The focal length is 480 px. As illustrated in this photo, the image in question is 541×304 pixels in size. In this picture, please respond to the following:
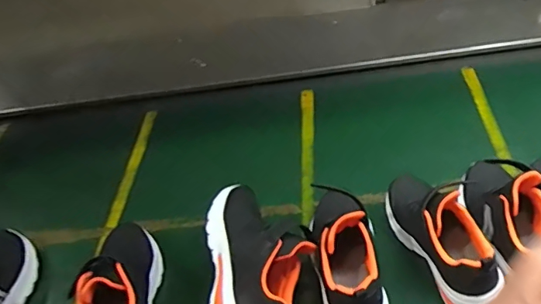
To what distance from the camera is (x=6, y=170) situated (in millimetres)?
1096

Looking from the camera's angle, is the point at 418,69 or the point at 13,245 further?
the point at 418,69

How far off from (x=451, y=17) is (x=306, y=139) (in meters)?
0.560

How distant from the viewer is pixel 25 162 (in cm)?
110.4

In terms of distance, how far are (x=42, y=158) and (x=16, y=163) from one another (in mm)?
47

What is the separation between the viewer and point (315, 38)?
1180 millimetres

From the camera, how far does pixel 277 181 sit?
3.445ft

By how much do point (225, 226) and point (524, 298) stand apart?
18.83 inches

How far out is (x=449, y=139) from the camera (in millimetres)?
938

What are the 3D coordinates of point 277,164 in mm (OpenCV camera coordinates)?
(22, 27, 1049)

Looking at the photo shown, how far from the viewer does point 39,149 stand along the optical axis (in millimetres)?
1118

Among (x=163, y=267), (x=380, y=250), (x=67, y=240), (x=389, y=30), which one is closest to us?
(x=380, y=250)

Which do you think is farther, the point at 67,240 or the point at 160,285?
the point at 67,240

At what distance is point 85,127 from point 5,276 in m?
0.436

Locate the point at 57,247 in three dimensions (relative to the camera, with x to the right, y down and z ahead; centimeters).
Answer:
(-34.2, 16.1, 87.4)

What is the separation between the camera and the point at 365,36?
1.171 meters

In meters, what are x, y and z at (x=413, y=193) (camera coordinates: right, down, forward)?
(0.221, 0.063, 0.705)

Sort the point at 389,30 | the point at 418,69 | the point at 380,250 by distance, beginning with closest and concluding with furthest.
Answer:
the point at 380,250 < the point at 418,69 < the point at 389,30

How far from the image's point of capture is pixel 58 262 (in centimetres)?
86.2

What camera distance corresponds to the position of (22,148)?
1.119 metres

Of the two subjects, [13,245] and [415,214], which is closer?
[415,214]

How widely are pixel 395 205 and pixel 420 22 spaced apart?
0.636 metres

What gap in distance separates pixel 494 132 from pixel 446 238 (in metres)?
0.281
